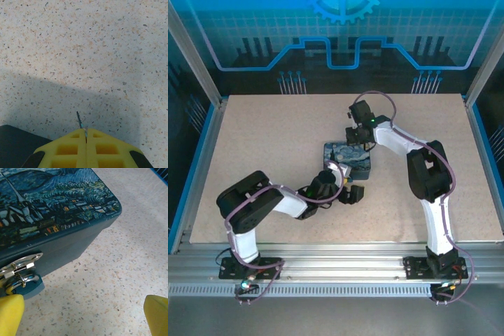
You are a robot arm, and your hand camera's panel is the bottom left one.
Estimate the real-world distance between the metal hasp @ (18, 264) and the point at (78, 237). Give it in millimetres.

38 millimetres.

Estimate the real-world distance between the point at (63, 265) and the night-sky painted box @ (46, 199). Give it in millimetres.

77 millimetres.

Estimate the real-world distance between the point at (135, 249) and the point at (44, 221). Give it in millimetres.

174 millimetres.

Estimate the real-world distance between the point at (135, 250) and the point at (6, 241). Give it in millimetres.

190 millimetres.

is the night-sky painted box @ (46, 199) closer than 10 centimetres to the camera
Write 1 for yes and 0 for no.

1

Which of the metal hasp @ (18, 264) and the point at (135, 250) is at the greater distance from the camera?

The point at (135, 250).

